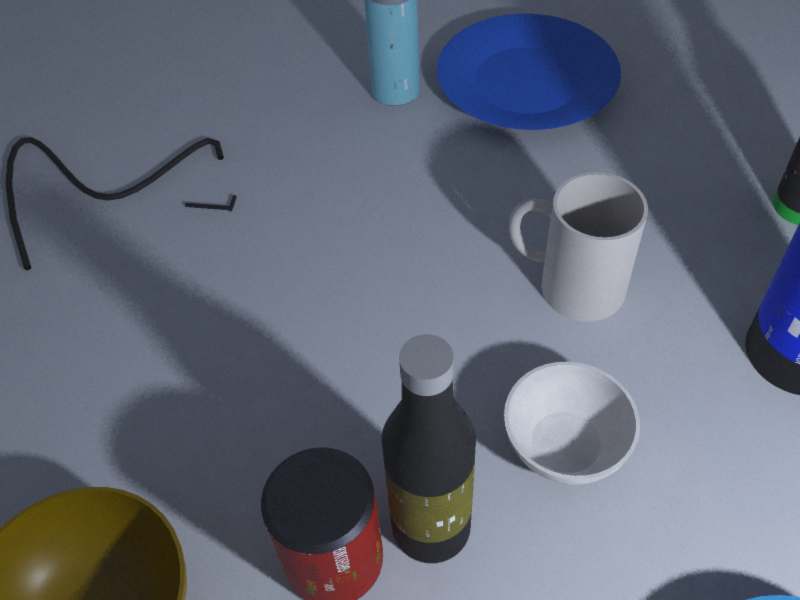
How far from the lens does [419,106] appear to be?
95.7 centimetres

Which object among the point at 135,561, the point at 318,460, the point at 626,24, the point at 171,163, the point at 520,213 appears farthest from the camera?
the point at 626,24

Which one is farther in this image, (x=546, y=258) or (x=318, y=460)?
(x=546, y=258)

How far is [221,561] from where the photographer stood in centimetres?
65.5

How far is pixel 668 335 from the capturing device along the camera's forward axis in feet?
2.499

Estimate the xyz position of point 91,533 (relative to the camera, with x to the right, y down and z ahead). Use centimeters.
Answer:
(-22.8, 17.3, 64.8)

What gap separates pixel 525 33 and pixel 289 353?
493 millimetres

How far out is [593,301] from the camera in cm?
75.1

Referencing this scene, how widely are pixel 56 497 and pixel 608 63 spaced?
0.707 meters

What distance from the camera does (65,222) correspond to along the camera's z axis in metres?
0.873

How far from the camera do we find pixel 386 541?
659mm

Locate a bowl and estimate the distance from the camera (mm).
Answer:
[571, 422], 709 mm

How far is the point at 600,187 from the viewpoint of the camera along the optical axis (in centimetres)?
74.2

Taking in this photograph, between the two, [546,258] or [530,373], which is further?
[546,258]

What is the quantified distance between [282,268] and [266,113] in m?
0.224

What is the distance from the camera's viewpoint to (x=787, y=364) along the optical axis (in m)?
0.700

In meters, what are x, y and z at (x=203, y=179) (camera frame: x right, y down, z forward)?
(-0.202, -0.124, 0.902)

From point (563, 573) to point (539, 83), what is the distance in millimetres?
548
